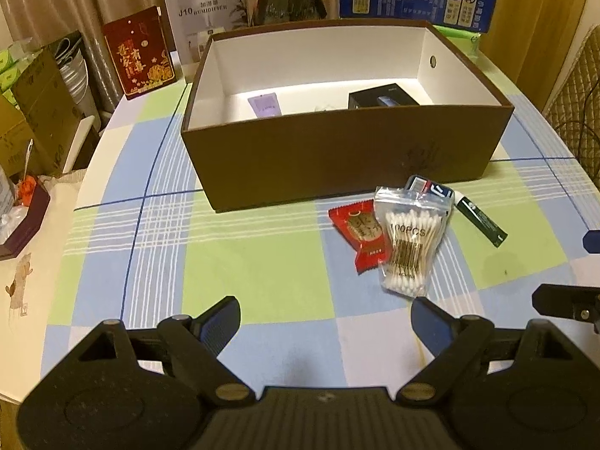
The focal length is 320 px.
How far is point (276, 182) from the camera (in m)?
0.323
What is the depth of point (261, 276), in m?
0.302
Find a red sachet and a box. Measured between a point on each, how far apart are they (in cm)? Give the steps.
Red sachet: pixel (355, 221), depth ≈ 31.0 cm
Box: pixel (324, 148), depth ≈ 29.4 cm
Difference across the image ≈ 7.5 cm
Depth difference = 31.0 - 29.4 = 1.6 cm
Straight-line distance = √(difference across the image² + depth difference²) = √(7.5² + 1.6²) = 7.7 cm
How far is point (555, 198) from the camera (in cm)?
36.3
